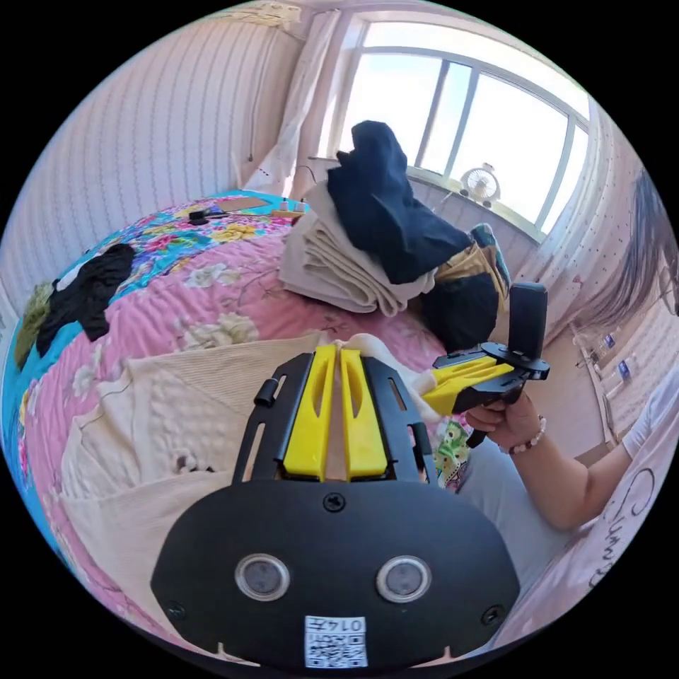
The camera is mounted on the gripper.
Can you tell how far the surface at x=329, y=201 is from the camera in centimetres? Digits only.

31.9

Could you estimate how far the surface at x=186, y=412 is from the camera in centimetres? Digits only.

27.6

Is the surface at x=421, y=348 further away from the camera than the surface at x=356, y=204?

Yep.

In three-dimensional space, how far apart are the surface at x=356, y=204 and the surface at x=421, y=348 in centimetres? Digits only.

36.4

